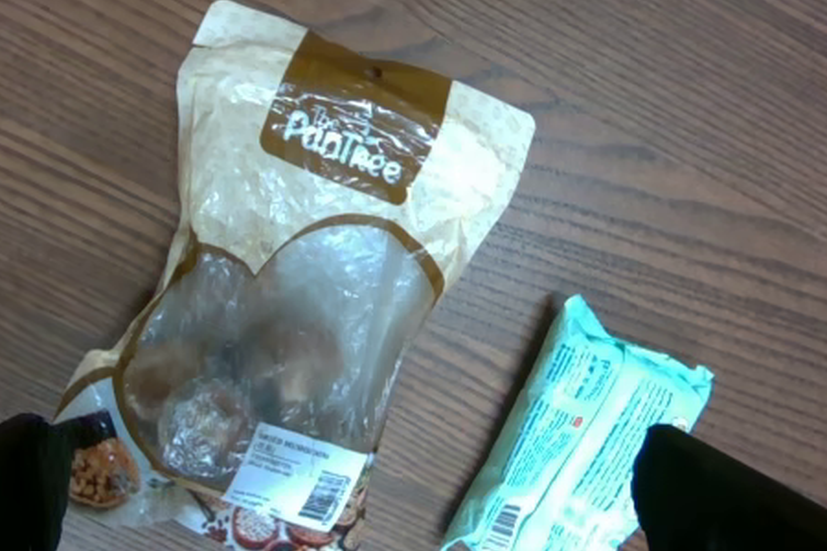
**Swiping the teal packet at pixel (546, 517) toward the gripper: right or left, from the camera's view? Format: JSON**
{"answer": "left"}

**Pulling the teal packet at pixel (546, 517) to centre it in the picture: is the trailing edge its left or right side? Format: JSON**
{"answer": "right"}

